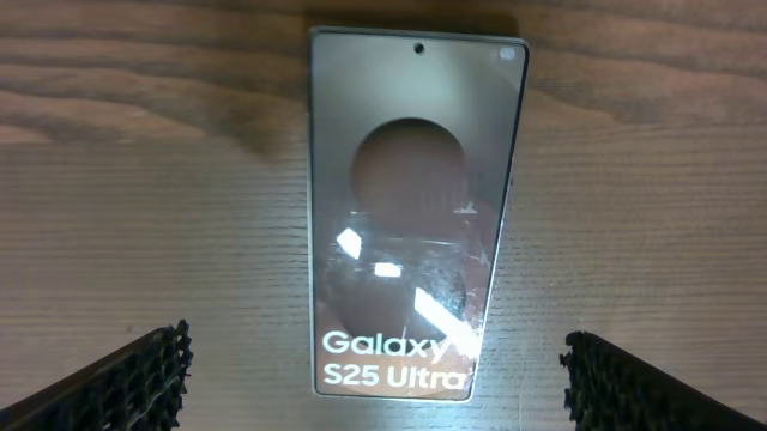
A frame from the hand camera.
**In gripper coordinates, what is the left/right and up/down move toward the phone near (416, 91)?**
You'd move 1.1 centimeters right and 5.1 centimeters up.

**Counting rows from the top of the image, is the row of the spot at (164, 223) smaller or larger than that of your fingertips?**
The row number is smaller for the spot at (164, 223).

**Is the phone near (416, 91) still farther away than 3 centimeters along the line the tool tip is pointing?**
Yes.

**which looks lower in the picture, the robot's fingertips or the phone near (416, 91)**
In the picture, the robot's fingertips appear lower than the phone near (416, 91).

